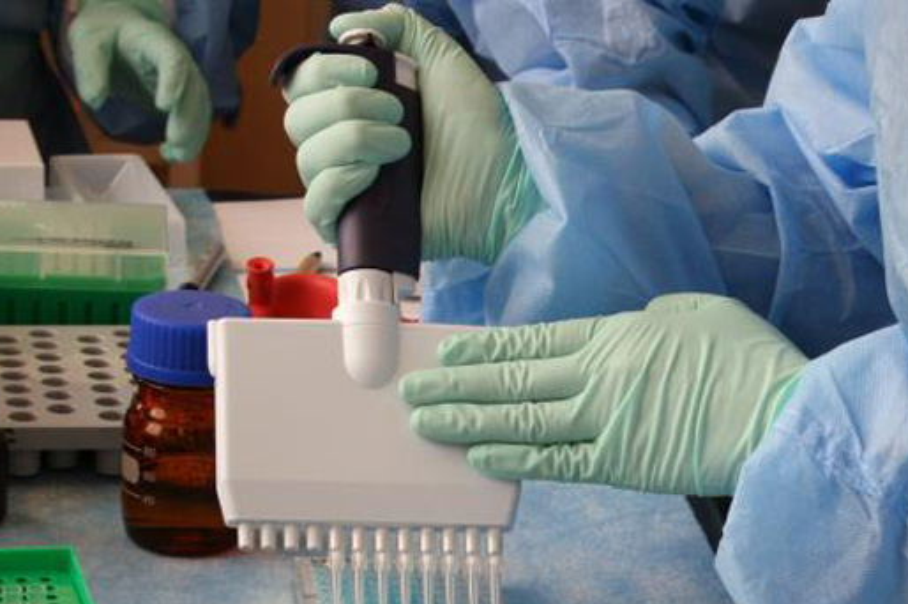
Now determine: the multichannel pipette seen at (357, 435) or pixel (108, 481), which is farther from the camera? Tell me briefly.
Pixel (108, 481).
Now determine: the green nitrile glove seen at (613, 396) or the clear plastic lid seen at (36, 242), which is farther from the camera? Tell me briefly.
The clear plastic lid.
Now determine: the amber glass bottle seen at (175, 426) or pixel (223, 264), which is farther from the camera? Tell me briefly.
Pixel (223, 264).
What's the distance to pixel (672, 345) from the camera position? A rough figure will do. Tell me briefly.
It's roughly 1.16 m from the lens.
